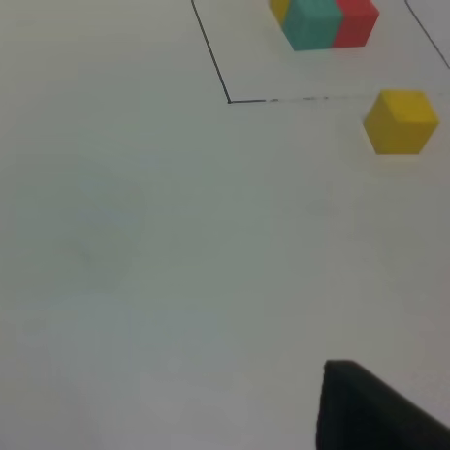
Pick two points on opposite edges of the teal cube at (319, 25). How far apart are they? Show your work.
Real size ≈ 5.6 cm
Edge pixels: (283, 25), (339, 25)
Size in pixels = 339 - 283 = 56 px
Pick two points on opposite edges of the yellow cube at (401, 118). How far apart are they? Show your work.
Real size ≈ 5.2 cm
Edge pixels: (401, 90), (401, 153)
Size in pixels = 153 - 90 = 63 px
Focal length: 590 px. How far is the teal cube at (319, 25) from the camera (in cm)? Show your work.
Depth = focal length × real size / size in pixels = 590 × 5.6 / 56 = 59.0 cm
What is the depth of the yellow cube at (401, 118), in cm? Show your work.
Depth = focal length × real size / size in pixels = 590 × 5.2 / 63 = 48.7 cm
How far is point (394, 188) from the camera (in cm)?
48.3
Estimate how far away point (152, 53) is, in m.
0.562
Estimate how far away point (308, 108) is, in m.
0.535
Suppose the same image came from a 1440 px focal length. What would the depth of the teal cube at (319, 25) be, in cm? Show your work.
Depth = focal length × real size / size in pixels = 1440 × 5.6 / 56 = 144.0 cm
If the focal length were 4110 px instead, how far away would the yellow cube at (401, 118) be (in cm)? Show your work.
Depth = focal length × real size / size in pixels = 4110 × 5.2 / 63 = 339.2 cm
